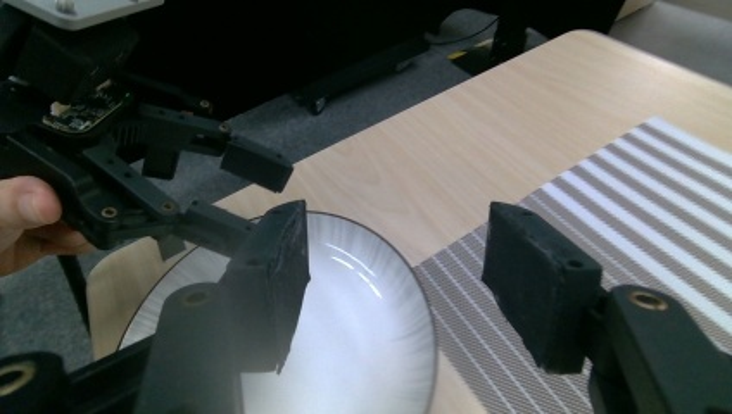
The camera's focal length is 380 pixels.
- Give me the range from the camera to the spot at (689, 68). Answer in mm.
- roughly 1416 mm
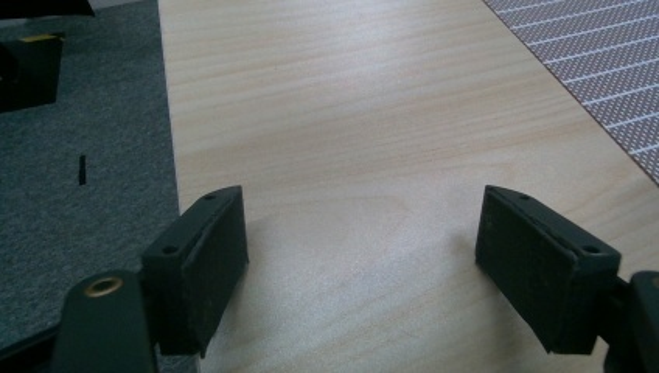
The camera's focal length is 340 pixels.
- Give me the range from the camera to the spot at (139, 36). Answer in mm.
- roughly 1195 mm
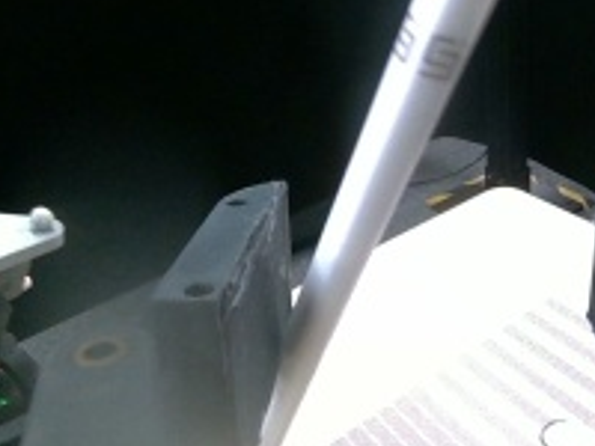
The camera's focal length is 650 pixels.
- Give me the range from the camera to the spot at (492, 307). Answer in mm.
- roughly 499 mm
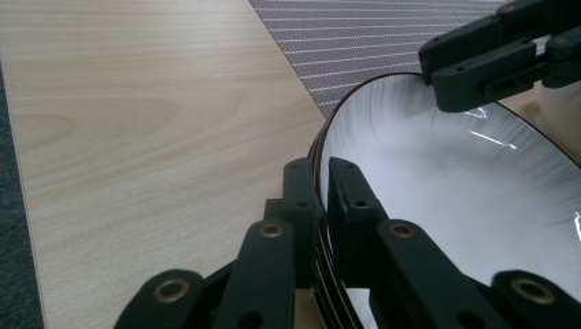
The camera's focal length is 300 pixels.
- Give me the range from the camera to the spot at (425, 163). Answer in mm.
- roughly 188 mm
